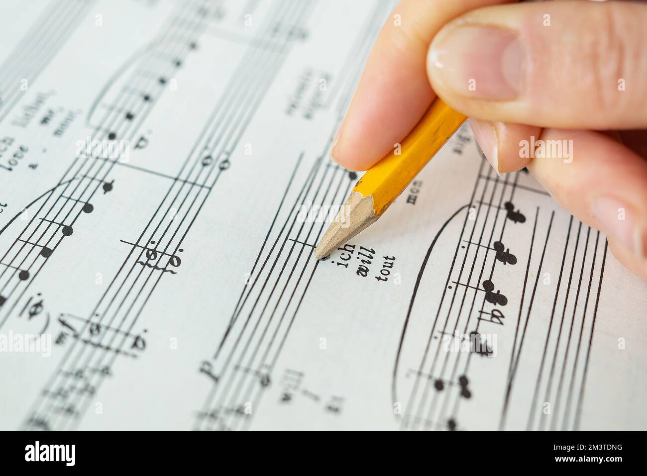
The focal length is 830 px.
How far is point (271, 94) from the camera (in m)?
0.217
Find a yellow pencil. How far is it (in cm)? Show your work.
Location: (390, 176)
Endpoints: (317, 258), (453, 109)
Size in the image = sqrt((453 - 317)^2 + (258 - 109)^2) = 202 px
Actual size ≈ 4.4 cm
Depth = focal length * actual size / size in the image = 830 * 4.4 / 202 = 18.1 cm
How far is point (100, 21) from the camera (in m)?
0.235
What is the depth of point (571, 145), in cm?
18.4
